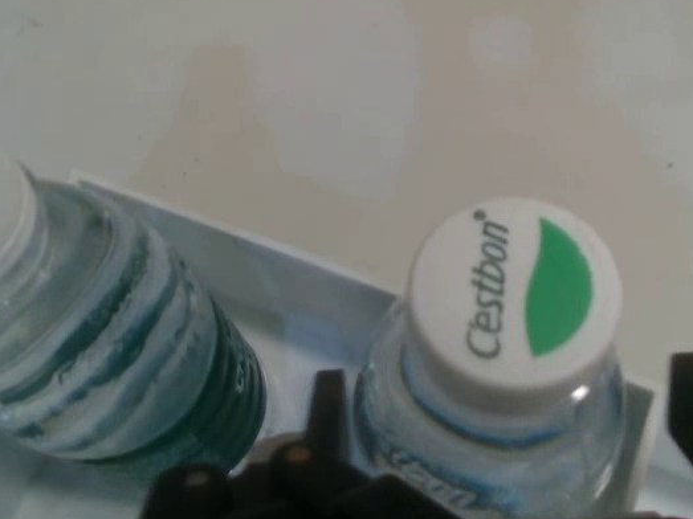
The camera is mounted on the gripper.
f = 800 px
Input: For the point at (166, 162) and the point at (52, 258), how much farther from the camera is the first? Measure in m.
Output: Approximately 0.21m.
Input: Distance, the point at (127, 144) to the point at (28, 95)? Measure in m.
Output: Approximately 0.06m.
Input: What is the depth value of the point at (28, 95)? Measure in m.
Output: Approximately 0.38m.
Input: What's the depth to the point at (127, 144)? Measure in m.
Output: Approximately 0.37m.
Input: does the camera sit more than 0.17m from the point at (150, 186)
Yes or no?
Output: Yes.
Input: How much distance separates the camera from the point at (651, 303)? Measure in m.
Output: Approximately 0.32m.
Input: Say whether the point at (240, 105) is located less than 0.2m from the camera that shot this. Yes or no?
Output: No.
